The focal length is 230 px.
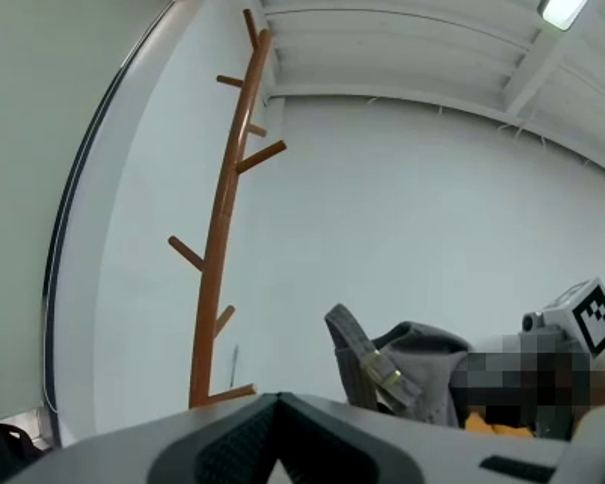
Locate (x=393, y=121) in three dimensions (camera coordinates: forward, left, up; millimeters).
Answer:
(1553, -646, 869)

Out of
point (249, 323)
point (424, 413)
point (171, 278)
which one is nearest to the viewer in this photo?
point (424, 413)

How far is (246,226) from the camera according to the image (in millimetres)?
1337

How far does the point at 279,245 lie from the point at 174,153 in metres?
0.827

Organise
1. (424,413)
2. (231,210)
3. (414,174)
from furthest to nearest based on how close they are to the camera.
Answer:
(414,174) → (231,210) → (424,413)

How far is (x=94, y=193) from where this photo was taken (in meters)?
0.502

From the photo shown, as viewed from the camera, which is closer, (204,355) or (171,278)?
(204,355)

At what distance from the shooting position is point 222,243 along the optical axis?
0.332 meters

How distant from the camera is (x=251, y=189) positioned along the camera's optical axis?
137.4 cm

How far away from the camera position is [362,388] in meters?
0.167

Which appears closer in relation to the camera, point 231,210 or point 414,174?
point 231,210

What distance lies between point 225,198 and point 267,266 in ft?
3.467

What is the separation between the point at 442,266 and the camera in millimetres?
1300

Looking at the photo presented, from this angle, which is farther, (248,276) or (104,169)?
(248,276)

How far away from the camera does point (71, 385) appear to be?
1.207 ft

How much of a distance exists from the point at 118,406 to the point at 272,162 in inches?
60.34

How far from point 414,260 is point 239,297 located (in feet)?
3.493

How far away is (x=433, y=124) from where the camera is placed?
153.3 centimetres

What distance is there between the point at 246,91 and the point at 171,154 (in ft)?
1.424

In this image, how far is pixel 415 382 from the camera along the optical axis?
15.8cm

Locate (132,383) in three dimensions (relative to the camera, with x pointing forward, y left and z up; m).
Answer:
(0.482, 0.511, -0.412)

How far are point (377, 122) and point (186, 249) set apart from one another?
165.4 cm

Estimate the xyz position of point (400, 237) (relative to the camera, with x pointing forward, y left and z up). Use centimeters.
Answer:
(135.8, -59.3, 3.9)
